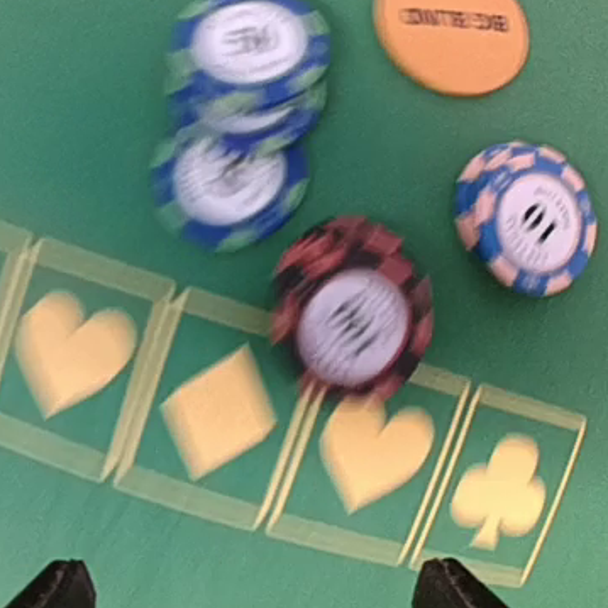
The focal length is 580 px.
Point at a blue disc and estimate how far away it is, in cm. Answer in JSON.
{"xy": [222, 198], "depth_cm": 15.4}
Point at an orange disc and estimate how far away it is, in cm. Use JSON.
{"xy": [451, 26], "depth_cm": 15.6}
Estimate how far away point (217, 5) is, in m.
0.145
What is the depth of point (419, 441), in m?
0.156
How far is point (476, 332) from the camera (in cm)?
15.7
